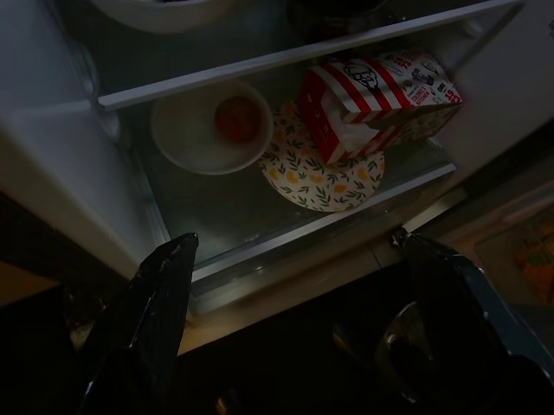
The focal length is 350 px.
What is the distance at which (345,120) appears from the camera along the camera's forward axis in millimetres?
417

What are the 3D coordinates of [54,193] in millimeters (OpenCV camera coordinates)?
(-80, -4, 125)

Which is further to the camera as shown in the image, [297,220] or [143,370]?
[297,220]

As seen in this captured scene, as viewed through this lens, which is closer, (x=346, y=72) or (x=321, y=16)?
(x=321, y=16)

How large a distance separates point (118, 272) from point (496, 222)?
0.497 metres

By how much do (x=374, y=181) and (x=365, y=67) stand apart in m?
0.152

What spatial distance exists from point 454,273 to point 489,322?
14 millimetres

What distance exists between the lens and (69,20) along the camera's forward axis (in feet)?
0.791

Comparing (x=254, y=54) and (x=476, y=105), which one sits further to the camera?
(x=476, y=105)

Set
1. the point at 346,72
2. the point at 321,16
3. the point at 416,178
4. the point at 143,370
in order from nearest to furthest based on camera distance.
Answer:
1. the point at 143,370
2. the point at 321,16
3. the point at 346,72
4. the point at 416,178

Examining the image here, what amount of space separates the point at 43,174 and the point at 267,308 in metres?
0.636

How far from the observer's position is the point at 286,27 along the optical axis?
307 mm

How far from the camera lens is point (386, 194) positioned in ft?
1.646

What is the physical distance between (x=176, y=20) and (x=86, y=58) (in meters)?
0.071

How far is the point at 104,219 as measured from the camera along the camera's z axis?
175mm

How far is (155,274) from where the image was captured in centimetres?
8.1

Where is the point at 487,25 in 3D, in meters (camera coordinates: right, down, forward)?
(0.245, -0.211, 0.417)

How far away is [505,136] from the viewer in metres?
0.453

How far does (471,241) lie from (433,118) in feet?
0.717

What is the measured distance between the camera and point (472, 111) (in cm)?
47.9

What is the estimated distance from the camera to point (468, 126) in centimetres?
49.3

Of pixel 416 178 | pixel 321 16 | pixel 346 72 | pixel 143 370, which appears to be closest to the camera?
pixel 143 370

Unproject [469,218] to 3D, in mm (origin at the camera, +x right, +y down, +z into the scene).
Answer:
(294, 22, 547)
